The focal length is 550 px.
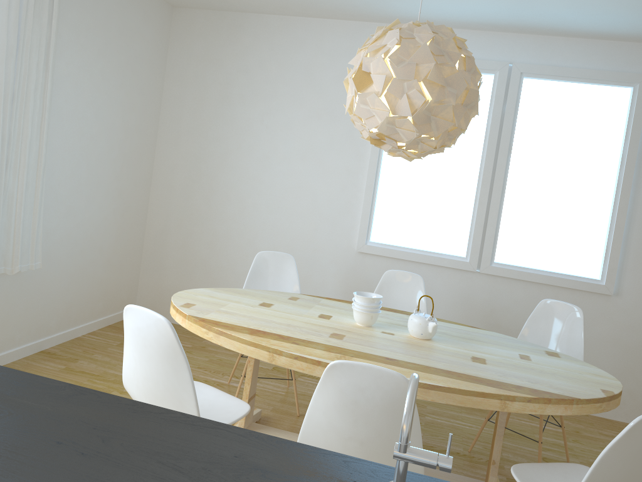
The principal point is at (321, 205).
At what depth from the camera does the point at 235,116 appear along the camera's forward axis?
466 cm

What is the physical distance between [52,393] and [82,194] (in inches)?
124

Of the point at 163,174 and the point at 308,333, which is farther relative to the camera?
the point at 163,174

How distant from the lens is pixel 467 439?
3362 mm

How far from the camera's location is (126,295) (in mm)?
4742

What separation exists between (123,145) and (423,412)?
297 cm

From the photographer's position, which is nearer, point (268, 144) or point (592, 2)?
point (592, 2)

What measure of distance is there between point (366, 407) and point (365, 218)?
272 centimetres

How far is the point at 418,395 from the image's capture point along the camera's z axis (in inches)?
83.4

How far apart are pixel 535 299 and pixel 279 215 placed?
6.84 ft

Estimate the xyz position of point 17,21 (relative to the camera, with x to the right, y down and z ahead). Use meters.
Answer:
(-1.68, -1.02, 3.07)

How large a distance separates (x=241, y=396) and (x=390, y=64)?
2.28m

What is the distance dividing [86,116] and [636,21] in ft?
12.1

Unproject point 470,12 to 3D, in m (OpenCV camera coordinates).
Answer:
(1.03, -1.33, 3.82)

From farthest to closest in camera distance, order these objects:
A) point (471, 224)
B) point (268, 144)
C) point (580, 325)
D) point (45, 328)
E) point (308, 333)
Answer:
point (268, 144)
point (471, 224)
point (45, 328)
point (580, 325)
point (308, 333)

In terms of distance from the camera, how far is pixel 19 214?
3278mm

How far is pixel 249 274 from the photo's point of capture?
12.0 feet

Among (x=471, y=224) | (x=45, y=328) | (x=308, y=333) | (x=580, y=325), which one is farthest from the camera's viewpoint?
(x=471, y=224)

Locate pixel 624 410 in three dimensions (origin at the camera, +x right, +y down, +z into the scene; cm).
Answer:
(219, 147, 401)

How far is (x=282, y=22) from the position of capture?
14.9 feet

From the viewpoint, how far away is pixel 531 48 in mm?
4108

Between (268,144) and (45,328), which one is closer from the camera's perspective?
(45,328)

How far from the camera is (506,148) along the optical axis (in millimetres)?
4117
